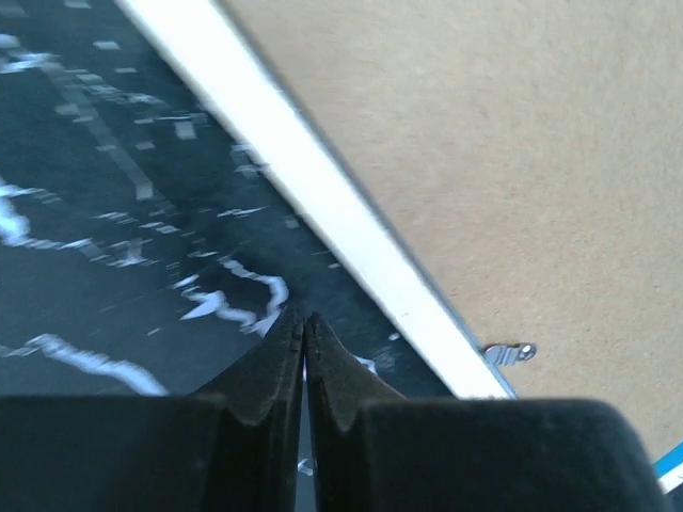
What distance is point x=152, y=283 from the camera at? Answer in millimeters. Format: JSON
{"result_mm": 141}
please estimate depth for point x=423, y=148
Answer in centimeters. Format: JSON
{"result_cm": 14.2}
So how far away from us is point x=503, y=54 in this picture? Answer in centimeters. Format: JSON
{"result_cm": 13.8}
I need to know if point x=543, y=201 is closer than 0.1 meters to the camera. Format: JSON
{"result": false}
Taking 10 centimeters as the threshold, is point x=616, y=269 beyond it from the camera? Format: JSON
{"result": true}
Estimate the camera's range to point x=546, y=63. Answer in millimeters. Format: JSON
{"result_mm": 142}
